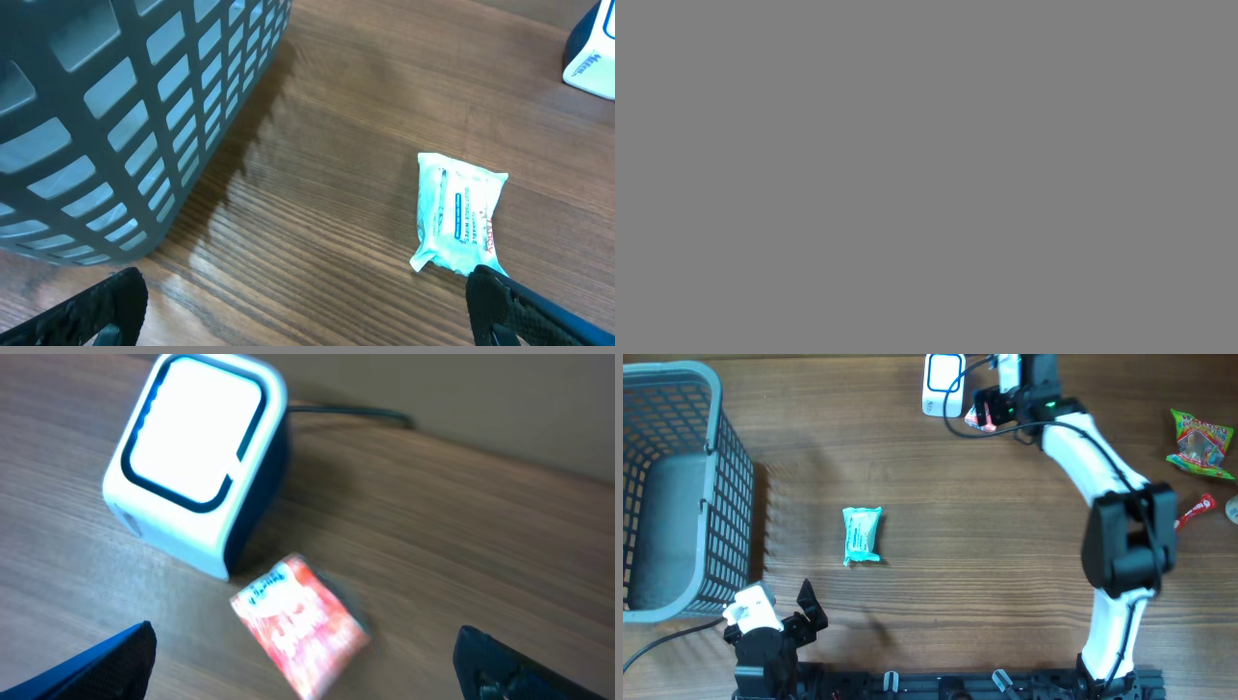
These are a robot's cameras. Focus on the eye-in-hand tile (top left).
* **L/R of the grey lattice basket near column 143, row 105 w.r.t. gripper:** left
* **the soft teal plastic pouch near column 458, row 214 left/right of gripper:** right
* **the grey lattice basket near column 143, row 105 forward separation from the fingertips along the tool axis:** 7.1 centimetres
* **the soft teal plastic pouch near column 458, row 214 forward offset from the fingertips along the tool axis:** 14.6 centimetres
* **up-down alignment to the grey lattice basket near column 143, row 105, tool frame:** 3.7 centimetres up
